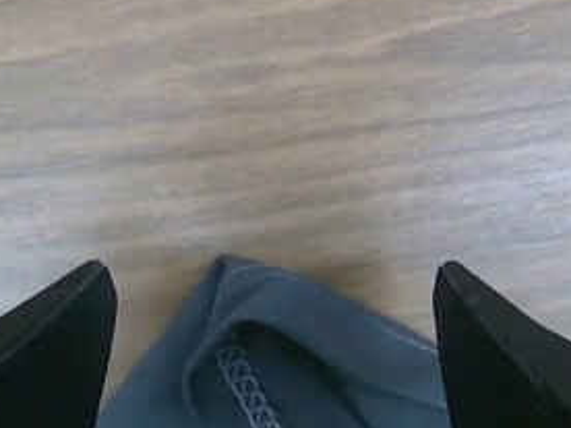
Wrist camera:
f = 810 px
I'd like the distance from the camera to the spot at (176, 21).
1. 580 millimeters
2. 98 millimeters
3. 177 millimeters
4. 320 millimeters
3
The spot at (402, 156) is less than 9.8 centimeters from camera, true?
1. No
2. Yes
1
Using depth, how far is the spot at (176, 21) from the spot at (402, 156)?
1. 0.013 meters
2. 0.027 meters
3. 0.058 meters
3
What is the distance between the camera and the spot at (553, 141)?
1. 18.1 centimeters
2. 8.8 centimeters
1
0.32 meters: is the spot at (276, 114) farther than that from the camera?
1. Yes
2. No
2
